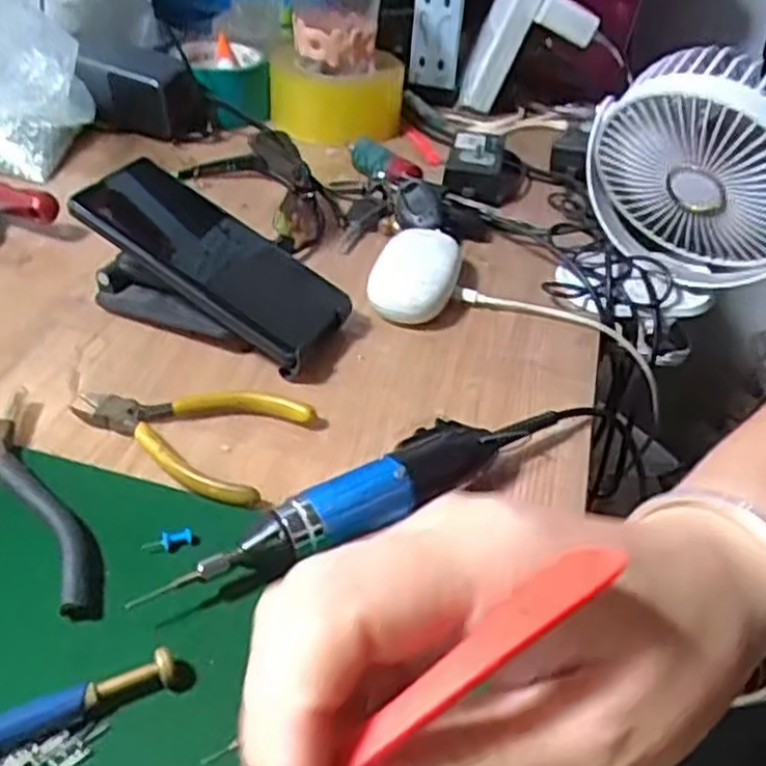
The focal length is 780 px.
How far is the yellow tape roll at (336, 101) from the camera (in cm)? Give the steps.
Opposite edges: (270, 95), (402, 95)
Physical size across the line of sight ≈ 13.5 cm
Size in pixels = 402 - 270 = 132 px
Depth = focal length × physical size / size in pixels = 780 × 13.5 / 132 = 79.8 cm
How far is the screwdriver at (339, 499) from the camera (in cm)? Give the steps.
Opposite edges: (126, 607), (555, 418)
Physical size across the line of sight ≈ 22.5 cm
Size in pixels = √((555 - 126)² + (607 - 418)²) = 469 px
Depth = focal length × physical size / size in pixels = 780 × 22.5 / 469 = 37.4 cm
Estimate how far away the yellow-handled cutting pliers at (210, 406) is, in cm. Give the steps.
Opposite edges: (76, 416), (319, 416)
Physical size across the line of sight ≈ 13.3 cm
Size in pixels = 319 - 76 = 243 px
Depth = focal length × physical size / size in pixels = 780 × 13.3 / 243 = 42.7 cm
